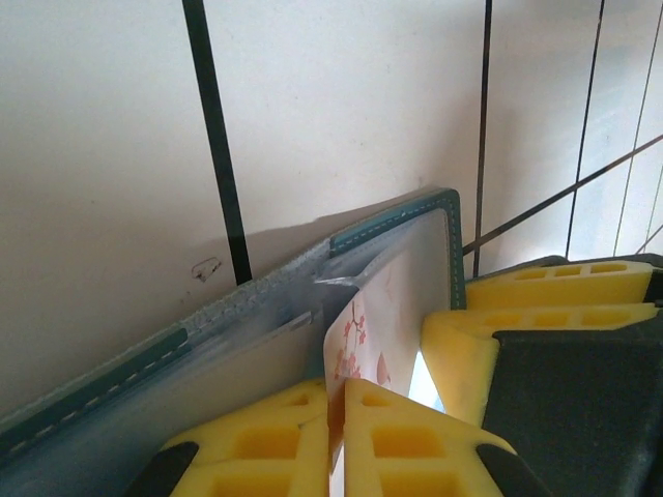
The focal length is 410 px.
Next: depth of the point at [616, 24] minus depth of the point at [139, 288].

Approximately 4.9 inches.

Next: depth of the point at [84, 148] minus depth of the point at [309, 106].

Approximately -1.1 inches.

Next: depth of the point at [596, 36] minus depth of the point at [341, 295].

Approximately 3.4 inches.

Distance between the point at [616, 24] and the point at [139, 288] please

Approximately 9.8 inches.

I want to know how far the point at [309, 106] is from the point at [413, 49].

Approximately 1.6 inches.

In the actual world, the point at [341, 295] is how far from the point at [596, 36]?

Approximately 7.3 inches.

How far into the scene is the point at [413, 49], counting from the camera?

Approximately 4.4 inches.

